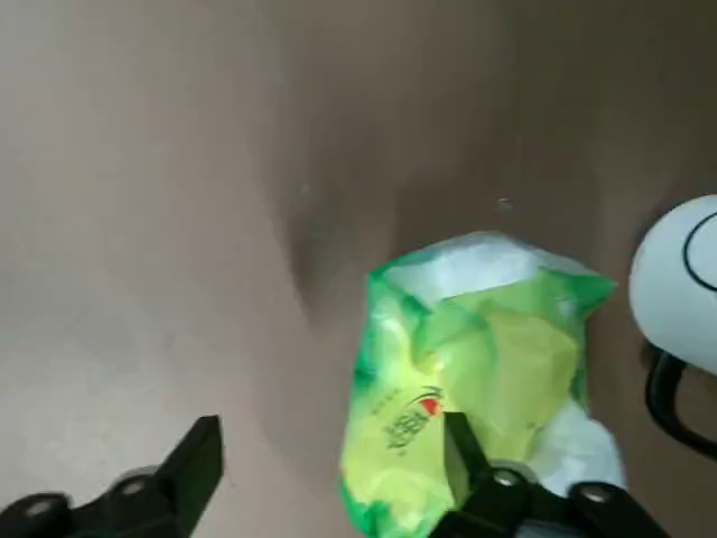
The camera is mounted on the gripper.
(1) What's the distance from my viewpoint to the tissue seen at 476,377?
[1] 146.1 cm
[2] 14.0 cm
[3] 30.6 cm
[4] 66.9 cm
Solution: [2]
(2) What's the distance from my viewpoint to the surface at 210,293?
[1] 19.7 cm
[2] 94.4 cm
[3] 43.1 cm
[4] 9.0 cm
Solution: [1]
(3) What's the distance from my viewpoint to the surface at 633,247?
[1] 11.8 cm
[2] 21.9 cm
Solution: [2]
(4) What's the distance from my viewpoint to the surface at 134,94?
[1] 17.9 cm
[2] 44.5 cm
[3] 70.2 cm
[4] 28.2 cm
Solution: [1]
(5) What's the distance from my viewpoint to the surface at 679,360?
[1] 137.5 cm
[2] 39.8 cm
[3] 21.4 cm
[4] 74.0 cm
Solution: [3]
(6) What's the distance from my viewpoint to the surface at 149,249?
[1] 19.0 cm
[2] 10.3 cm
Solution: [1]
